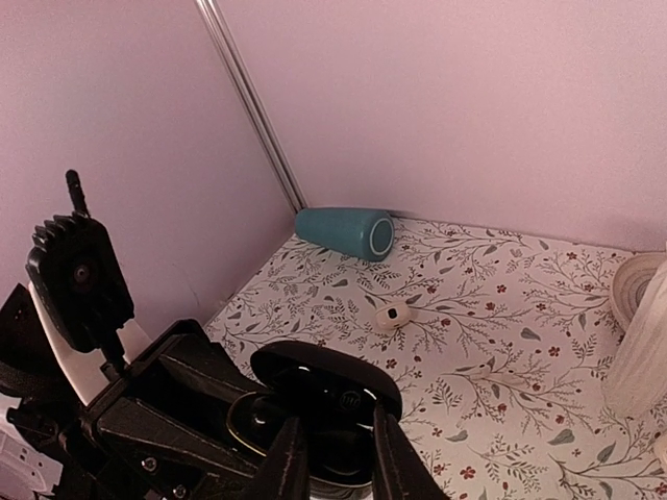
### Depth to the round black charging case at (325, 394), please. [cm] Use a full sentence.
From where the picture was taken, the round black charging case at (325, 394) is about 10.8 centimeters away.

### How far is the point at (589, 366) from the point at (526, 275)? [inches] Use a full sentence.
The segment joining the point at (589, 366) and the point at (526, 275) has a length of 7.5 inches.

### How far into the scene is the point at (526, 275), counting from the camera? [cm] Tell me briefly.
The point at (526, 275) sits 52.1 centimeters from the camera.

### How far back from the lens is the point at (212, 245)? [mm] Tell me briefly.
The point at (212, 245) is at a depth of 759 millimeters.

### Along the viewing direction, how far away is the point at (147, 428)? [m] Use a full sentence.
The estimated depth of the point at (147, 428) from the camera is 0.110 meters.

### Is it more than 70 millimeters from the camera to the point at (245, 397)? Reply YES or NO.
YES

